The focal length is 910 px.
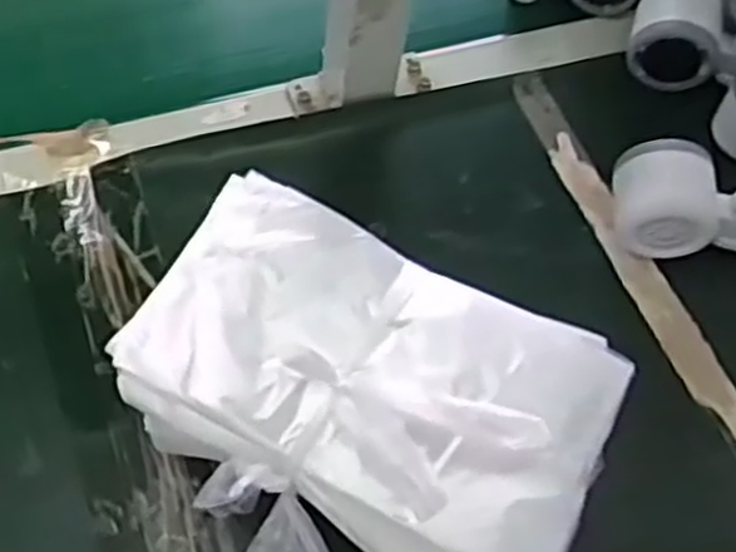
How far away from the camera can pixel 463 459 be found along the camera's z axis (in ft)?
1.469

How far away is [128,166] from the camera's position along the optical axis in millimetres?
559

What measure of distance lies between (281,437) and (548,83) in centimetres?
34.1

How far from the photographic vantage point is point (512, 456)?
1.468ft

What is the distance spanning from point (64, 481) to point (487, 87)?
0.381 m

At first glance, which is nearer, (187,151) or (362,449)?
(362,449)

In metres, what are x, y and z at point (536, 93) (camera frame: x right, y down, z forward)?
(0.115, -0.126, 0.640)

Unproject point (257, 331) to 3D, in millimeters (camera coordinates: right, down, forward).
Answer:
(-57, 28, 461)

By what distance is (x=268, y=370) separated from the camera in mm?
449

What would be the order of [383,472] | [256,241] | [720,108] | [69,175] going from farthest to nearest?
1. [720,108]
2. [69,175]
3. [256,241]
4. [383,472]

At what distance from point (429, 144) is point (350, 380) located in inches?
8.57

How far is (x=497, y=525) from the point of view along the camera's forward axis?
0.439 m

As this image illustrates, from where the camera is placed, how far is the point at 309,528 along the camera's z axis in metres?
0.440

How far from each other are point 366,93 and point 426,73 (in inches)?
2.13

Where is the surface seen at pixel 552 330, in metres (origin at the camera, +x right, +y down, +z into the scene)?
(0.099, 0.029, 0.504)

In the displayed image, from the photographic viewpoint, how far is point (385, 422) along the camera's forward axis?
0.442 m

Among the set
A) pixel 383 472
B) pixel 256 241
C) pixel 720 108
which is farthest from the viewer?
pixel 720 108

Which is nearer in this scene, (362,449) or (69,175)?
(362,449)

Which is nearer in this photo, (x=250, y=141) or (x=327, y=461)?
(x=327, y=461)

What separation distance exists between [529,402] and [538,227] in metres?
0.165

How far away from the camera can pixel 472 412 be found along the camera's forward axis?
1.487ft

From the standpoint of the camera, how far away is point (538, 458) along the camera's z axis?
0.451 metres

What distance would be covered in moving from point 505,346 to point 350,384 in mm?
87
